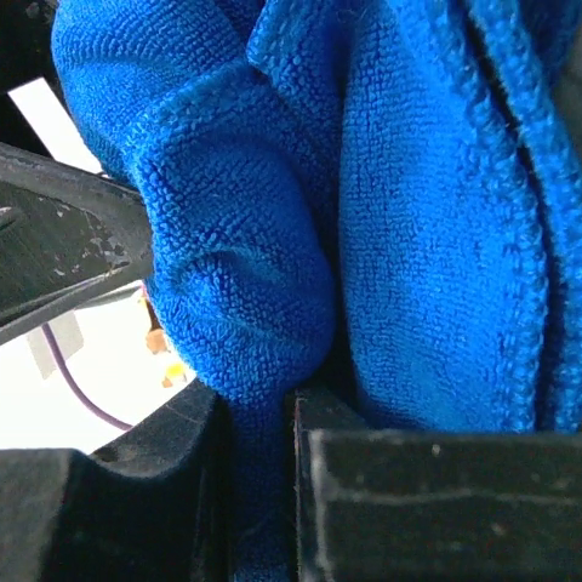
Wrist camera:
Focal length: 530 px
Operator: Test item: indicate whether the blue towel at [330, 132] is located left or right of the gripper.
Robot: right
